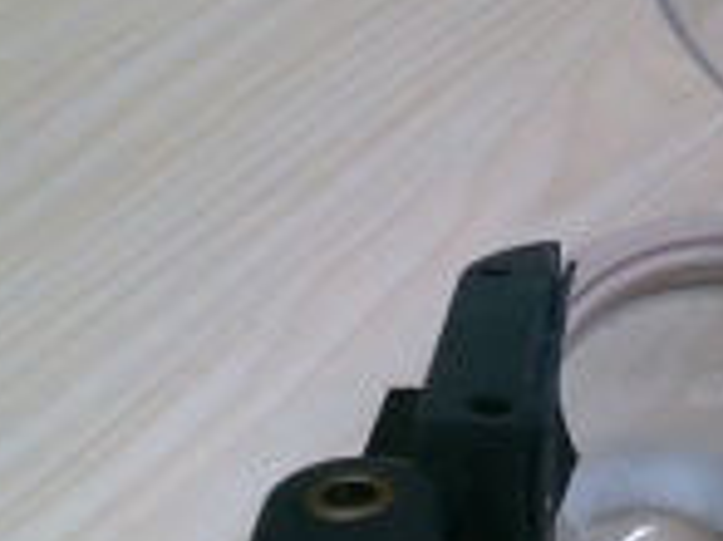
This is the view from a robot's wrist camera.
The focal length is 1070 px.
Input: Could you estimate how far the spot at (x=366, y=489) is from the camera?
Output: From where the picture was taken, the spot at (x=366, y=489) is about 7.6cm away.
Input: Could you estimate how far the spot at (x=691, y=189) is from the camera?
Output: From where the picture was taken, the spot at (x=691, y=189) is about 28.4cm away.
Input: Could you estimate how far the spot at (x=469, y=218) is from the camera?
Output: From where the picture was taken, the spot at (x=469, y=218) is about 28.4cm away.
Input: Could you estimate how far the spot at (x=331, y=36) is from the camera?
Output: From where the picture was taken, the spot at (x=331, y=36) is about 32.9cm away.
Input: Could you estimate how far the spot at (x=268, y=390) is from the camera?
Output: From where the picture was taken, the spot at (x=268, y=390) is about 25.7cm away.
